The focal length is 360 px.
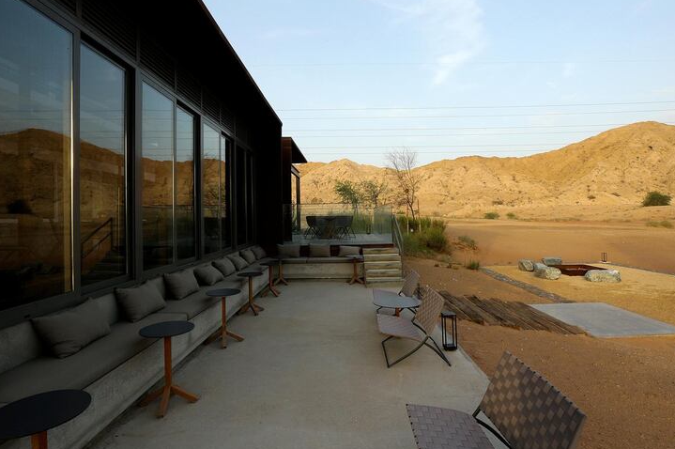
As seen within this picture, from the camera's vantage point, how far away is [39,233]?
10.5 ft

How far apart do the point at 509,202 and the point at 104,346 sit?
5336 centimetres

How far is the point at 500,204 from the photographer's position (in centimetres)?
4847

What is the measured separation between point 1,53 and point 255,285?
5265 mm

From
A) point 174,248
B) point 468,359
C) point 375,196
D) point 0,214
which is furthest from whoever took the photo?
point 375,196

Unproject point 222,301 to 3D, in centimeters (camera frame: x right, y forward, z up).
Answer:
(-149, 481, -100)

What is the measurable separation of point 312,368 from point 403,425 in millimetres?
1363

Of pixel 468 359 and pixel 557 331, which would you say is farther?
pixel 557 331

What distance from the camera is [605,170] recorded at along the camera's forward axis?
49.2m

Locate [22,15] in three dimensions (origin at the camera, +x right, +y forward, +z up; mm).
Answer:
(-2584, 3009, 1718)

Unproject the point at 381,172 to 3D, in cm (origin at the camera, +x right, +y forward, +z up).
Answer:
(825, 6612, 970)

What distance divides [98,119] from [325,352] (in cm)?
362

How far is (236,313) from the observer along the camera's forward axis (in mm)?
6144

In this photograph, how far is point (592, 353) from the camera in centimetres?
463

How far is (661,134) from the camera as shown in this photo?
174 feet

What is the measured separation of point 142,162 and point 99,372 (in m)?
2.84

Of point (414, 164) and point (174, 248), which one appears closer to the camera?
point (174, 248)

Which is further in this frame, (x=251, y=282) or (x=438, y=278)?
(x=438, y=278)

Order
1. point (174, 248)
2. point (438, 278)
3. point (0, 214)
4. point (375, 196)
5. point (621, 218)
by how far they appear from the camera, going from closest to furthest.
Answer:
point (0, 214)
point (174, 248)
point (438, 278)
point (621, 218)
point (375, 196)

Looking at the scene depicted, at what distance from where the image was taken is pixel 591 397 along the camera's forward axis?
342cm

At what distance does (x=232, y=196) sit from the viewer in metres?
8.41

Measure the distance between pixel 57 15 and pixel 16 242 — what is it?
2053 mm

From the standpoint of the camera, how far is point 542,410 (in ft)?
5.96
